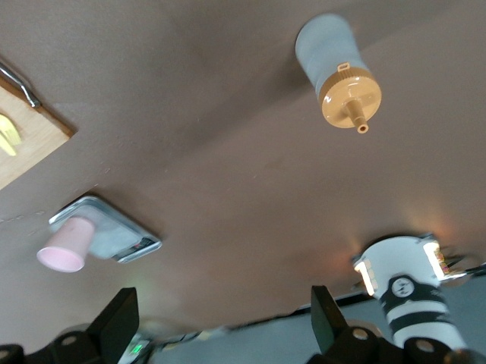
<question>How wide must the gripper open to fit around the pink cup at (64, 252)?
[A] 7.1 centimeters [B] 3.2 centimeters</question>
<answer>A</answer>
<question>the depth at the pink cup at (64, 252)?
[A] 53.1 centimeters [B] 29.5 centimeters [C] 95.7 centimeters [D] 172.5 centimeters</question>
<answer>A</answer>
